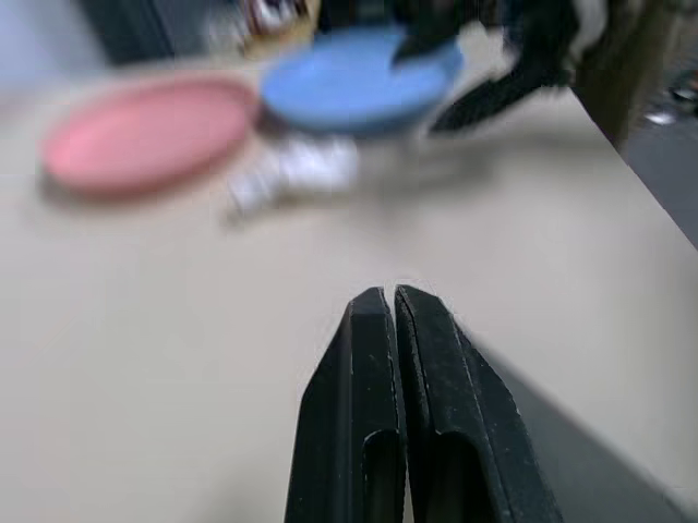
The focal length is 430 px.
Distance, the spot at pixel <358, 177> to the spot at pixel <478, 113>? In cm, please. Tell me briefly. Answer: Straight line: 9.7 centimeters.
If I'm looking through this camera, how far away is the spot at pixel <358, 177>? In cm, please. Tell me briefly. Answer: Roughly 31.6 centimeters.
how far between the spot at pixel <446, 336> and the spot at pixel <476, 402>
In cm, please. Tell me briefly. Answer: Roughly 1.3 centimeters.
Camera-to-spot at pixel <478, 113> range? In cm, please. Tell me briefly. Answer: Approximately 25.2 centimeters.
How far does the camera sit from the spot at pixel <225, 175>? In cm, please. Tell me briefly. Answer: 34.6 centimeters from the camera.
What's the z-distance of the spot at pixel <446, 336> from the camera? In cm, please. Tell me briefly. Answer: Its depth is about 7.1 centimeters.
